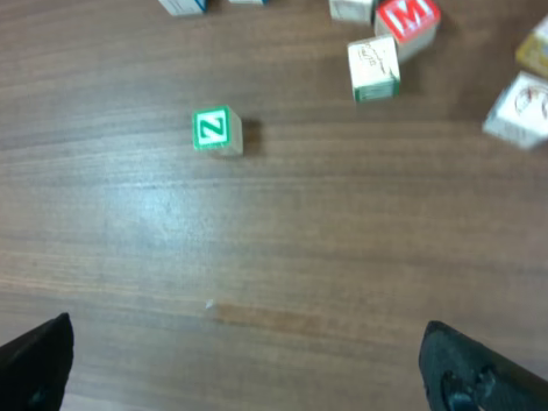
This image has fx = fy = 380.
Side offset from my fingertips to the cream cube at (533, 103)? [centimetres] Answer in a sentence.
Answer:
For the fingers to line up with the cream cube at (533, 103), the hand should shift 17.0 cm right.
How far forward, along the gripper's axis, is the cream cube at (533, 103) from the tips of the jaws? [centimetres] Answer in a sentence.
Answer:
Along the gripper's pointing direction, the cream cube at (533, 103) lies ahead of the fingertips by 15.6 cm.
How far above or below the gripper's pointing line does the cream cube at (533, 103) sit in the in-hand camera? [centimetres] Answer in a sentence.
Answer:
Relative to where the jaws point in the wrist view, the cream cube at (533, 103) is 3.2 cm up.
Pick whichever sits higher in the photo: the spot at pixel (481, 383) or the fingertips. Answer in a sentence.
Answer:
The fingertips are higher in the photo.
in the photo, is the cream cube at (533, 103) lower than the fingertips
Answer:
No.
